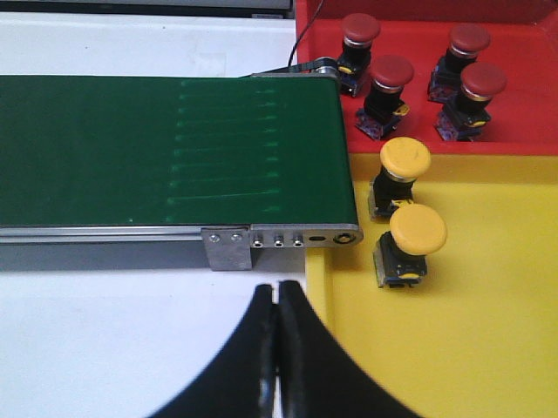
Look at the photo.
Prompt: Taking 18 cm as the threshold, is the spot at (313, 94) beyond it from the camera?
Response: Yes

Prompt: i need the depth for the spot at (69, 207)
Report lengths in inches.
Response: Roughly 11.8 in from the viewpoint.

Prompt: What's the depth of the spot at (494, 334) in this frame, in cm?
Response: The spot at (494, 334) sits about 32.7 cm away.

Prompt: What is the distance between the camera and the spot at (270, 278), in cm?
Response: Close to 35.2 cm.

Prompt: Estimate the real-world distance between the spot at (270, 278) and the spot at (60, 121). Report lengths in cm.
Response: It comes to 20.8 cm.

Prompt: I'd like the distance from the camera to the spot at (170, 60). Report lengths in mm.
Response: 492 mm, roughly.

